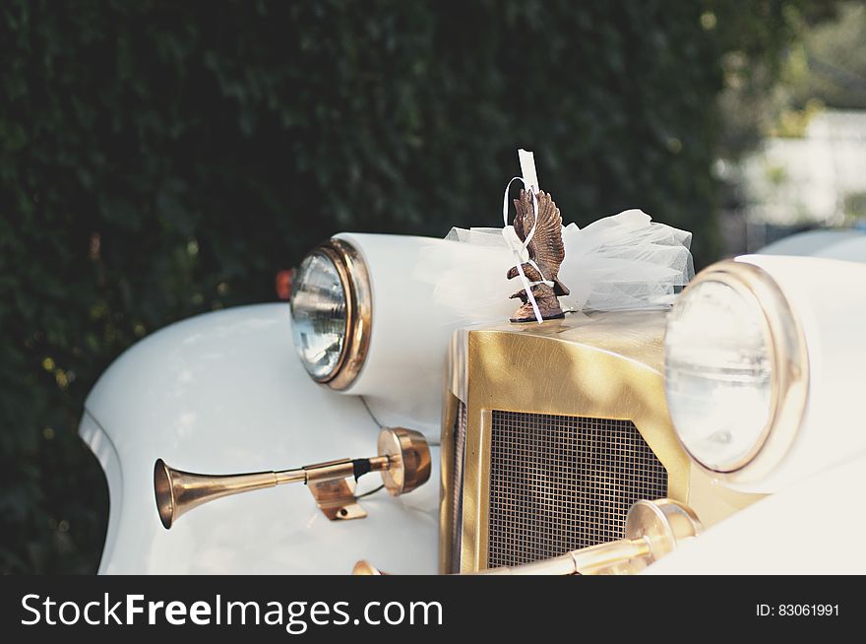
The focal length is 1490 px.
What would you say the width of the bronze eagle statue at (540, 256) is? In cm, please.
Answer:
I'd say 6.1cm.
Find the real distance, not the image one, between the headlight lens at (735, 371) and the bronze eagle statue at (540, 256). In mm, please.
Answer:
~442mm
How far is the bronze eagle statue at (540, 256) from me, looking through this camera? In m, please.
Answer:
Estimated at 1.598m.
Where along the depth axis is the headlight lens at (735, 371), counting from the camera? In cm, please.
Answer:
Approximately 118.9cm.
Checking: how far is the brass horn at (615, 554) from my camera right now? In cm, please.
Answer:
Approximately 130.2cm.
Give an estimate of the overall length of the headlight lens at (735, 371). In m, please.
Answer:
0.177m.
